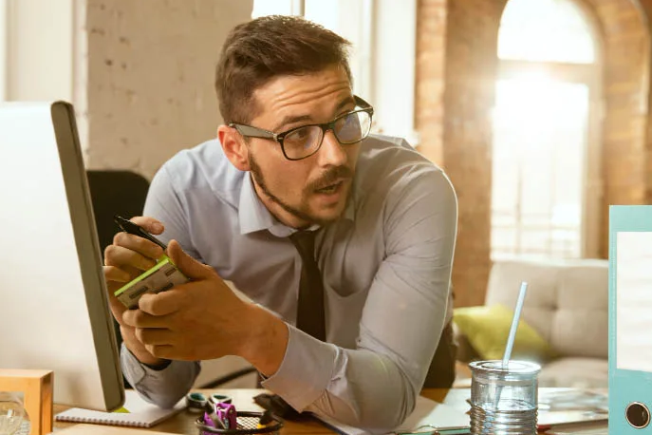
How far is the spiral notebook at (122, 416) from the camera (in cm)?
136.8
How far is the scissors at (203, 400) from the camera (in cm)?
147.1
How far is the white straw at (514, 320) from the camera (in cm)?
102.0
